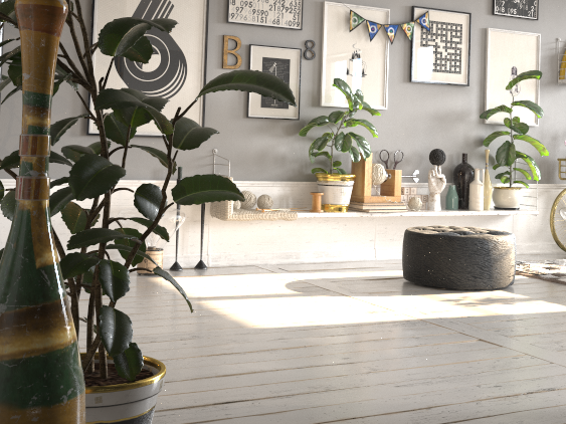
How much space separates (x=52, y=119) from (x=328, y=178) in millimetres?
1935

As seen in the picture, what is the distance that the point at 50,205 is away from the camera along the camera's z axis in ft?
7.57

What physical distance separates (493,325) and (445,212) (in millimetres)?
2419

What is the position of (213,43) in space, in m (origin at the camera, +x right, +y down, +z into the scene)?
(-0.49, -1.18, 6.21)

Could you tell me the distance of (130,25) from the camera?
2.16 meters

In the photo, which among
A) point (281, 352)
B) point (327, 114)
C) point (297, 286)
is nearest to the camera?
point (281, 352)

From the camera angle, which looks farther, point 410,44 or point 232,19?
point 410,44

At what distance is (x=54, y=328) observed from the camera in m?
1.58

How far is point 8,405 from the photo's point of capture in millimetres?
1533

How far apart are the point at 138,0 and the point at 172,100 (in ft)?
2.35

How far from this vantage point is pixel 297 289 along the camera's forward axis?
213 inches

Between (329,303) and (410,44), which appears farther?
(410,44)

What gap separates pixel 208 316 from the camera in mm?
4530

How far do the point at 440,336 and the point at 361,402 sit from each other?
1193mm

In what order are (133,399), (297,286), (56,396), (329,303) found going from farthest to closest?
(297,286) → (329,303) → (133,399) → (56,396)

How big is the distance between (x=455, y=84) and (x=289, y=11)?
5.23 feet

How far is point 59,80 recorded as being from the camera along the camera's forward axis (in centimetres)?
209

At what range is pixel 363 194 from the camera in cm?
655

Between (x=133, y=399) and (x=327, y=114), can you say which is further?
(x=327, y=114)

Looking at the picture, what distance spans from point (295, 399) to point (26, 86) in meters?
1.85

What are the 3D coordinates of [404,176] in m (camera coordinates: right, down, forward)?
(0.93, -0.27, 6.76)

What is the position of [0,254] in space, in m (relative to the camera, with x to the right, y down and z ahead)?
(-0.71, 0.10, 2.31)

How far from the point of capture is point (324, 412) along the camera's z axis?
2985 mm
